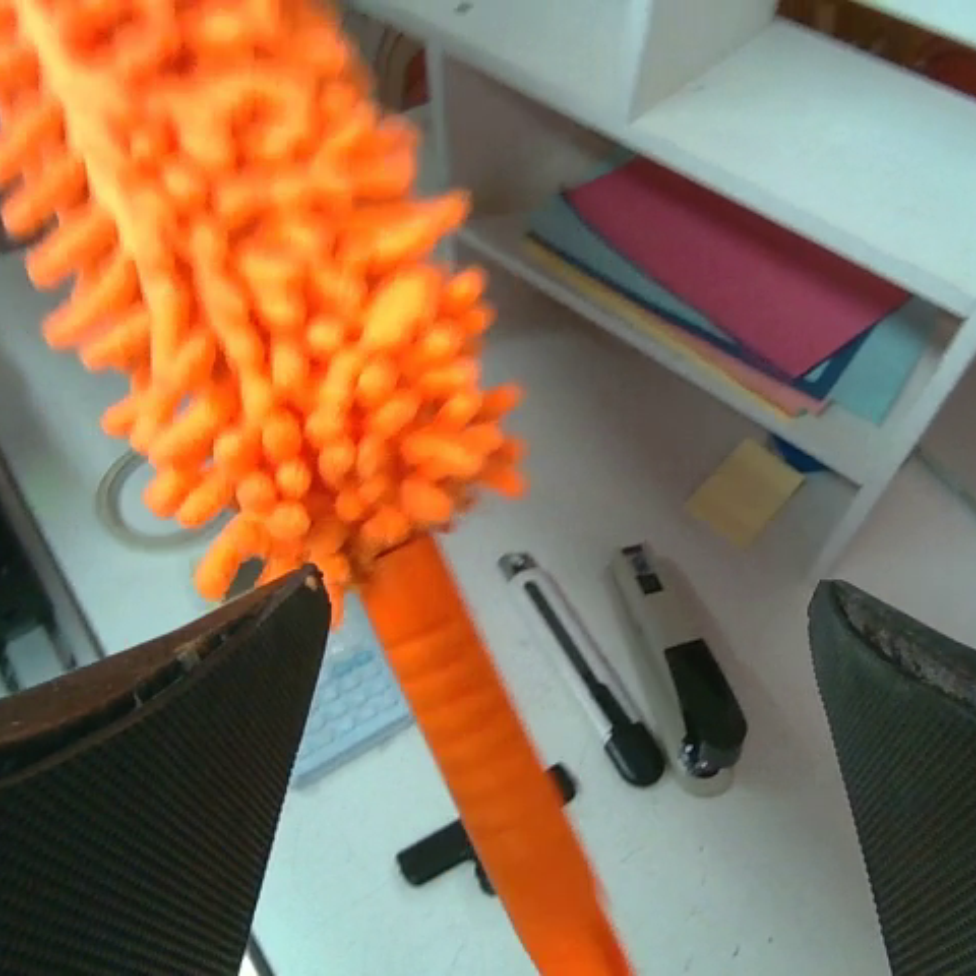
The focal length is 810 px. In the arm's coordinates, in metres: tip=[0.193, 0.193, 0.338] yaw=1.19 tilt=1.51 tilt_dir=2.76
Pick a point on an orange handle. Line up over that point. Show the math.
Orange handle: pixel (468, 751)
Spot straight below the gripper: (530, 909)
Offset right in the picture ≈ -0.020 m
Offset up in the picture ≈ -0.006 m (measured parallel to the ground, though from here the point appears above the landing spot)
Picture right, in the arm's axes = (cos(yaw), sin(yaw)) = (cos(1.19), sin(1.19)) = (0.372, 0.928)
Picture up, in the arm's axes = (-sin(yaw), cos(yaw)) = (-0.928, 0.372)
Move = offset right · picture right + offset up · picture up = -0.020 · (0.372, 0.928) + (-0.006) · (-0.928, 0.372) = (-0.002, -0.021) m
Goal = tip + move = (0.193, 0.193) + (-0.002, -0.021) = (0.191, 0.172) m
Distance to move = √((-0.002)² + (-0.021)²) = 0.021 m
Already lined up (within 0.02 m)? 0.021 ≥ 0.02, so no
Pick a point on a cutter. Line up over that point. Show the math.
Cutter: pixel (580, 667)
Spot straight below the gripper: (530, 909)
Offset right in the picture ≈ 0.024 m
Offset up in the picture ≈ 0.129 m
Picture right, in the arm's axes = (cos(yaw), sin(yaw)) = (cos(1.19), sin(1.19)) = (0.372, 0.928)
Picture up, in the arm's axes = (-sin(yaw), cos(yaw)) = (-0.928, 0.372)
Move = offset right · picture right + offset up · picture up = 0.024 · (0.372, 0.928) + 0.129 · (-0.928, 0.372) = (-0.111, 0.070) m
Goal = tip + move = (0.193, 0.193) + (-0.111, 0.070) = (0.082, 0.263) m
Distance to move = √((-0.111)² + 0.070²) = 0.131 m
Already lined up (within 0.02 m)? 0.131 ≥ 0.02, so no
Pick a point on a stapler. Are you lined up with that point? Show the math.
Stapler: pixel (684, 661)
Spot straight below the gripper: (530, 909)
Offset right in the picture ≈ 0.078 m
Offset up in the picture ≈ 0.116 m
Picture right, in the arm's axes = (cos(yaw), sin(yaw)) = (cos(1.19), sin(1.19)) = (0.372, 0.928)
Picture up, in the arm's axes = (-sin(yaw), cos(yaw)) = (-0.928, 0.372)
Move = offset right · picture right + offset up · picture up = 0.078 · (0.372, 0.928) + 0.116 · (-0.928, 0.372) = (-0.079, 0.116) m
Goal = tip + move = (0.193, 0.193) + (-0.079, 0.116) = (0.114, 0.309) m
Distance to move = √((-0.079)² + 0.116²) = 0.140 m
Lined up (within 0.02 m)? 0.140 ≥ 0.02, so no
